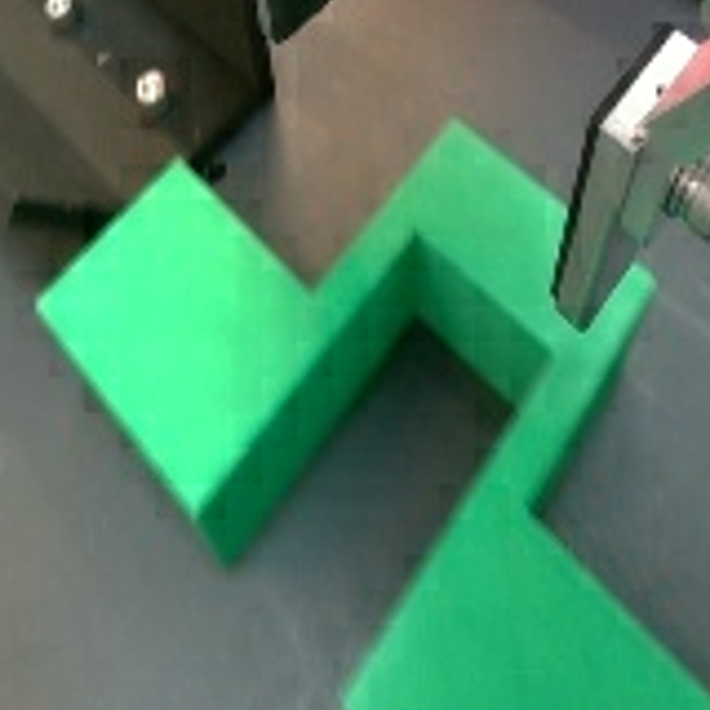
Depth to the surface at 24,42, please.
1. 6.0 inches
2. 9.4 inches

2

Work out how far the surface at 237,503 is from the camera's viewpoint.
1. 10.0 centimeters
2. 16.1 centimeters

2

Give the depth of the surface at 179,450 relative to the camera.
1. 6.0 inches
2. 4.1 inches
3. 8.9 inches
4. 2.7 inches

1

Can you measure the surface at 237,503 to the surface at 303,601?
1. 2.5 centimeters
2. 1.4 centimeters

1

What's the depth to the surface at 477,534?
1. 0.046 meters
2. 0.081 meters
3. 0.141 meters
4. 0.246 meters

3

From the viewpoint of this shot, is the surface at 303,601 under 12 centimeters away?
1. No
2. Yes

1

